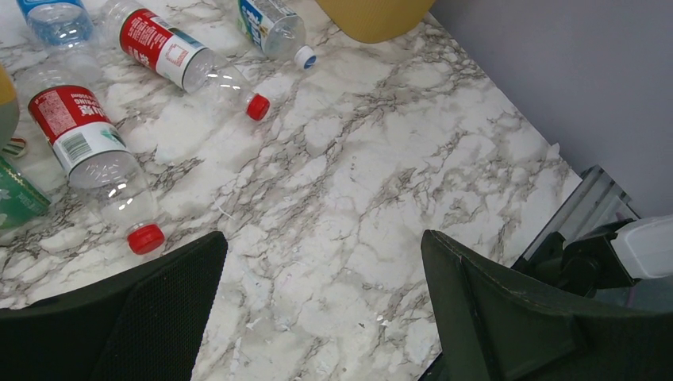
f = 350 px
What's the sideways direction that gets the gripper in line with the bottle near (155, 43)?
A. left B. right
A. left
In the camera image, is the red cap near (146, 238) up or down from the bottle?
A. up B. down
B. down
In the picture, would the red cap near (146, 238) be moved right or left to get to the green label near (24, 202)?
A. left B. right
A. left
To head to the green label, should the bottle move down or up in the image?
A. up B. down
B. down
